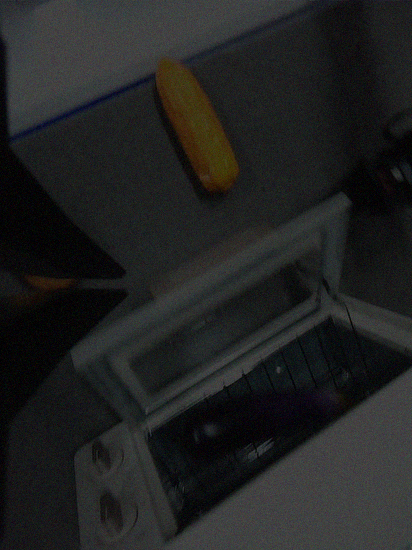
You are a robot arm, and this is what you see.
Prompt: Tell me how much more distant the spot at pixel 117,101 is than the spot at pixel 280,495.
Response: 89 mm

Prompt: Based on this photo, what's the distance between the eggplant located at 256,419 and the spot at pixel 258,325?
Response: 130 mm

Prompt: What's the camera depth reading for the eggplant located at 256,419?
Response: 403 mm

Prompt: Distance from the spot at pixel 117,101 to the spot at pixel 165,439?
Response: 344 mm

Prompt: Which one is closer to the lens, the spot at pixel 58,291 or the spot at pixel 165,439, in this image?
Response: The spot at pixel 58,291

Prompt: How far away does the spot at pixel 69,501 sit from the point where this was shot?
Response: 462 mm

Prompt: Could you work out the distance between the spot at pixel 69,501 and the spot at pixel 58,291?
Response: 453 mm

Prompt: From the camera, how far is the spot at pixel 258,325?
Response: 498 mm

